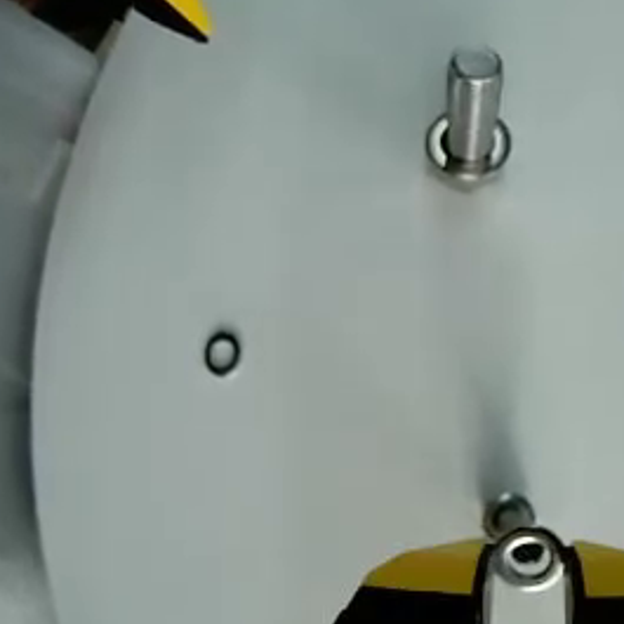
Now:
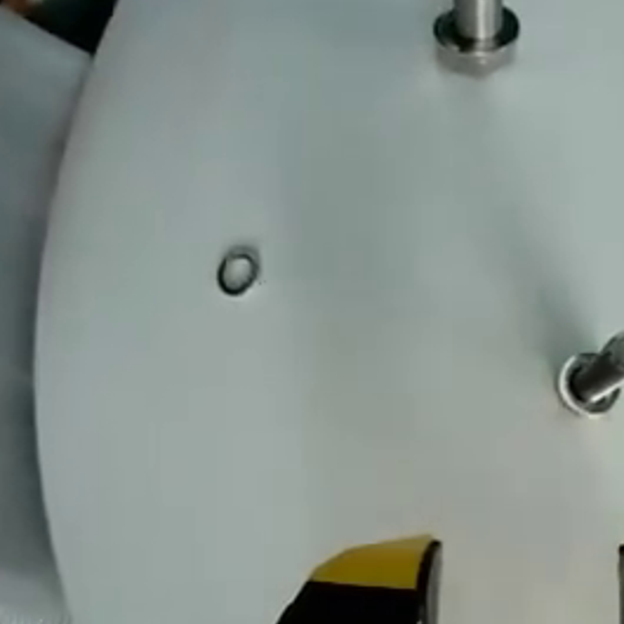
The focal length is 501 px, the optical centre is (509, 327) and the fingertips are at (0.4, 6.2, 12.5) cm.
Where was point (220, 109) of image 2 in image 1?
[218, 176]
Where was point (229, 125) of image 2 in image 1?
[225, 197]
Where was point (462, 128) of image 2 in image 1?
[440, 249]
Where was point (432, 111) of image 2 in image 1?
[415, 223]
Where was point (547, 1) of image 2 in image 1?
[548, 105]
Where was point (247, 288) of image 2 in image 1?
[230, 370]
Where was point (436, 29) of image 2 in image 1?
[429, 140]
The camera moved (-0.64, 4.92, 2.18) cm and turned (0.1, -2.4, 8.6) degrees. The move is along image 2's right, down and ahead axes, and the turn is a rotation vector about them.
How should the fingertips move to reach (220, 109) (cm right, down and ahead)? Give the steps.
Match in image 1: (218, 176)
Lens distortion: too large to triangulate
Depth by eye ≈ 18.7 cm
Right of the camera ≈ -13.3 cm
Down from the camera ≈ -10.1 cm
From the fingertips = (right, down, depth) - fingertips = (-13.3, -10.1, 18.7) - (0.4, 6.2, 12.5) = (-13.7, -16.3, 6.2) cm
Between the fingers? no
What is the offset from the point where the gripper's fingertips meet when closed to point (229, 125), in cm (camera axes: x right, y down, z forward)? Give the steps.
Match in image 1: (225, 197)
Lens distortion: too large to triangulate
Depth by eye ≈ 18.4 cm
Right of the camera ≈ -12.4 cm
Down from the camera ≈ -9.0 cm
From the fingertips = (right, down, depth) - fingertips = (-12.4, -9.0, 18.4) - (0.4, 6.2, 12.5) = (-12.8, -15.2, 5.9) cm
Between the fingers? no
